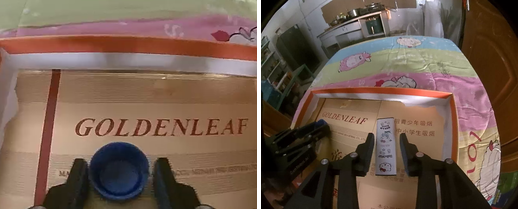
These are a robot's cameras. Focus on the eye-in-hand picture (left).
<question>Of the pastel cartoon-sheep cloth near 109,4 and the spot at pixel 230,160, which lies nearer to the camera?
a. the pastel cartoon-sheep cloth near 109,4
b. the spot at pixel 230,160</question>
<answer>b</answer>
<question>The orange-rimmed shallow box near 125,45 is it farther from camera than the blue bottle cap near 118,176?
a. Yes
b. No</question>
<answer>a</answer>
<question>Camera-wise, the spot at pixel 63,16 or the spot at pixel 175,74, which is closer?
a. the spot at pixel 175,74
b. the spot at pixel 63,16</question>
<answer>a</answer>
